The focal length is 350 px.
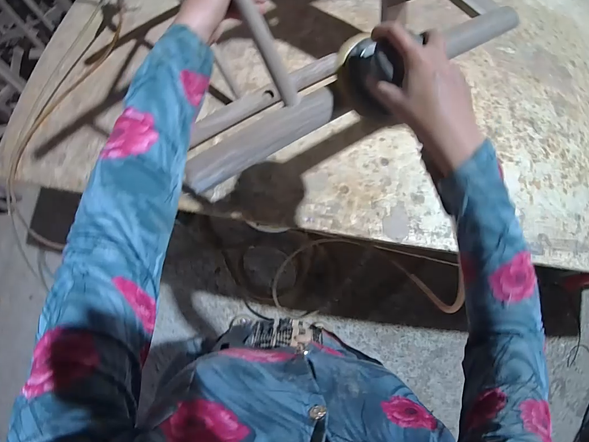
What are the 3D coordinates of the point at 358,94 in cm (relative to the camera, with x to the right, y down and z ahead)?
(7.2, -13.5, 35.9)

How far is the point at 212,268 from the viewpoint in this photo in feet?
4.375

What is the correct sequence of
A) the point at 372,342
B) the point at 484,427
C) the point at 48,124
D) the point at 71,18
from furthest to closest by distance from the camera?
the point at 372,342
the point at 71,18
the point at 48,124
the point at 484,427

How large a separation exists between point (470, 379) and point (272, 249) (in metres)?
1.081

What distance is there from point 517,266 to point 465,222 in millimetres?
70

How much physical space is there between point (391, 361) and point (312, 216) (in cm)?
86.1

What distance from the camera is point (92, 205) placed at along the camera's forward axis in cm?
23.4

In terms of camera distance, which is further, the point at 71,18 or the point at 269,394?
the point at 71,18

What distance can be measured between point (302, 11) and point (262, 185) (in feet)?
1.542

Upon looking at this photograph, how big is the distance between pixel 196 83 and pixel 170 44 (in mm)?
43

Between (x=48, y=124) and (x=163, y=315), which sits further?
(x=163, y=315)

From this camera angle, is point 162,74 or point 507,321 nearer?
point 162,74

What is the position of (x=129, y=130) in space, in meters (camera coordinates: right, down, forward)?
(-0.129, -0.072, 0.250)

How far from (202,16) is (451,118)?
0.237 meters

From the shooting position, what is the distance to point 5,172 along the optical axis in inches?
26.10

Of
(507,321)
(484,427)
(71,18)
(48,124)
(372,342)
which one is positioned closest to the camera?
(484,427)

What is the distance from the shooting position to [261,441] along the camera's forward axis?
18.7 cm

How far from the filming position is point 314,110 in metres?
0.367

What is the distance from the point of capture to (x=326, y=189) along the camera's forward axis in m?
0.643

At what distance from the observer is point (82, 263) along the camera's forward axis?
21.6 centimetres

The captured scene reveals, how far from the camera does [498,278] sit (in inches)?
11.34

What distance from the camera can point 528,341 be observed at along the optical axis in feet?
0.902

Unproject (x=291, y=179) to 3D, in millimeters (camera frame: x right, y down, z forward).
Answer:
(-5, -76, 646)
